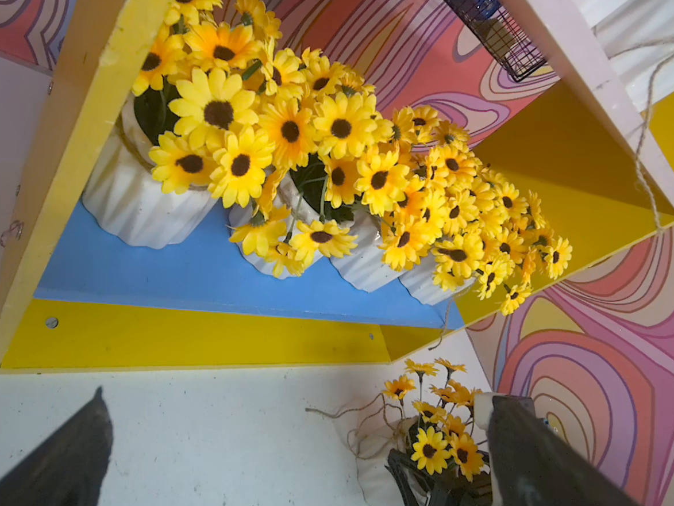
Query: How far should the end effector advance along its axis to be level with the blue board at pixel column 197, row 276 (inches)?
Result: 7.0 in
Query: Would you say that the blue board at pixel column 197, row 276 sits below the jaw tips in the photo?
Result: no
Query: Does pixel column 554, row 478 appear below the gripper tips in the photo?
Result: yes
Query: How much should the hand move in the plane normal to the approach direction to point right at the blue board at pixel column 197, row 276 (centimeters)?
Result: left 7.6 cm; down 9.3 cm
